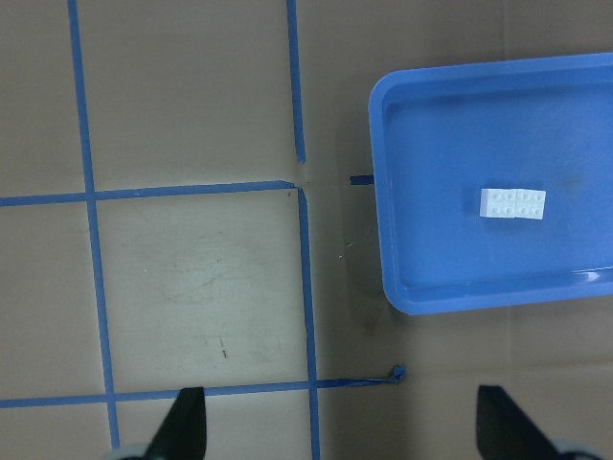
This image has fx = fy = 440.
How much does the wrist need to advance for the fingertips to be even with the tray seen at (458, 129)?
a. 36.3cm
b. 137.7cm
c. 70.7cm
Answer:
a
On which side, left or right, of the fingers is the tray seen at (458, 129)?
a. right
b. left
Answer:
a
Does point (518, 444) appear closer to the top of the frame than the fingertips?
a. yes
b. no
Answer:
b
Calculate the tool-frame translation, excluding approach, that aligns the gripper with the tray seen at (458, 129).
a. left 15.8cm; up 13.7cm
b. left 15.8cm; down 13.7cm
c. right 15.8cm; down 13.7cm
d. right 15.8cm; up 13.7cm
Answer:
d
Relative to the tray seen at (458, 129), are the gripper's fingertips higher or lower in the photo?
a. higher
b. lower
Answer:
b
